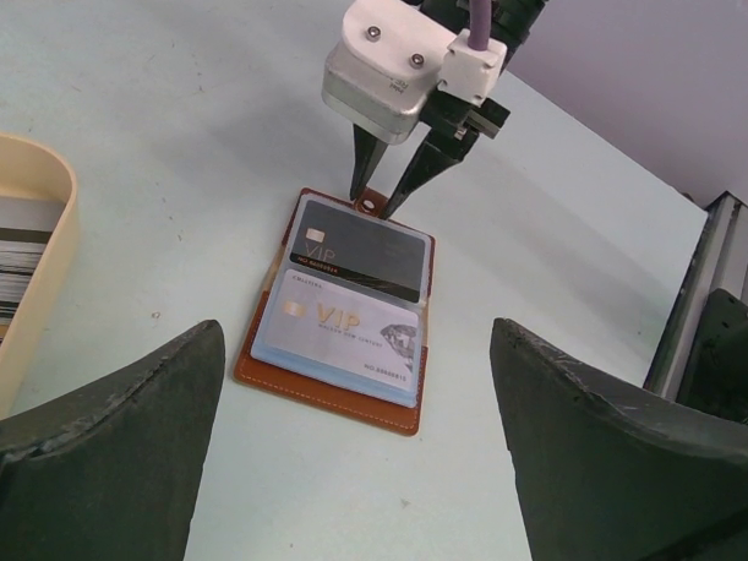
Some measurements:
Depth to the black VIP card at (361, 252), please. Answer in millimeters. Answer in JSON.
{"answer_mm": 340}

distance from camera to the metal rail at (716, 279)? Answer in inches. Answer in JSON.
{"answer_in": 19.4}

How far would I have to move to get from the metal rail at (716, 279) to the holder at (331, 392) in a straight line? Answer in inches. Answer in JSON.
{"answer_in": 16.3}

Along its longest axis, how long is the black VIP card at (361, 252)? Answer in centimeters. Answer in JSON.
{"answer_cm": 9.1}

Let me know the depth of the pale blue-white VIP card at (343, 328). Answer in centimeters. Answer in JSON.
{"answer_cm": 30.3}

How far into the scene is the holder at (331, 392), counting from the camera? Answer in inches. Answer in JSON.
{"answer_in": 11.1}

